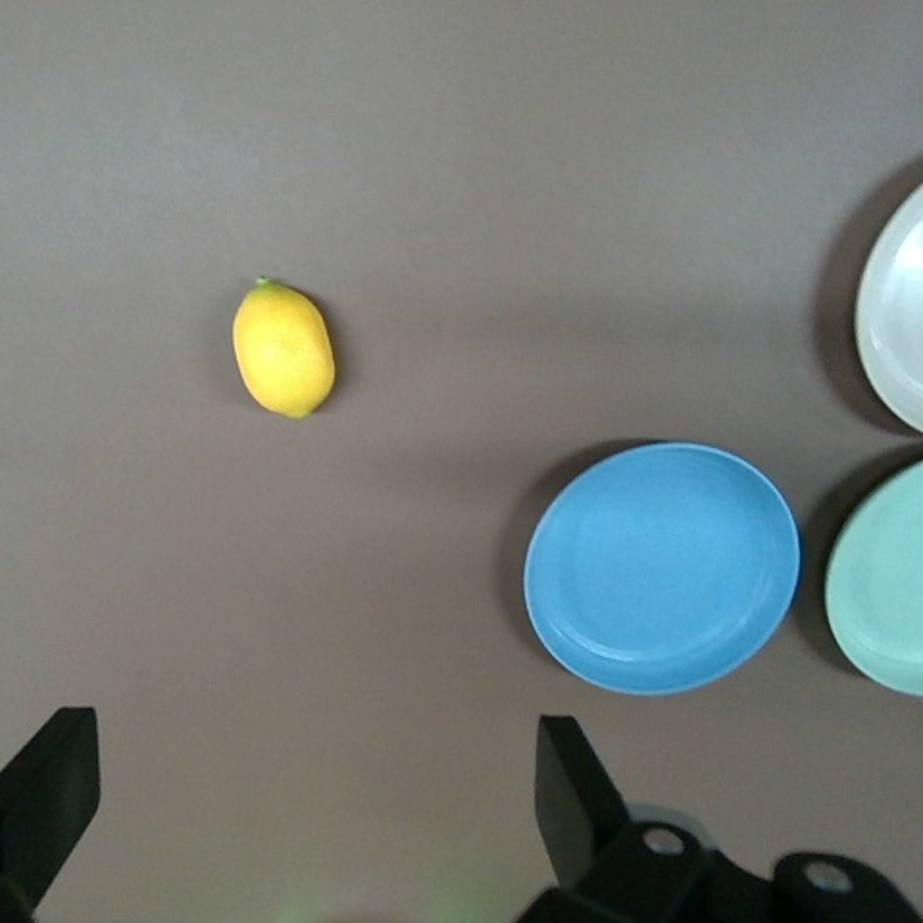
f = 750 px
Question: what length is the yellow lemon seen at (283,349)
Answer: Approx. 0.094 m.

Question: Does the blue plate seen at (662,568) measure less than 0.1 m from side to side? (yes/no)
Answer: No.

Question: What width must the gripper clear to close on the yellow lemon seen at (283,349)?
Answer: Approx. 0.063 m.

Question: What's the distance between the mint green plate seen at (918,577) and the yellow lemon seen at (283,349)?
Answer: Approx. 0.498 m.

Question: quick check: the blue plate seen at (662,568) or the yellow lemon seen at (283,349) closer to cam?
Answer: The yellow lemon.

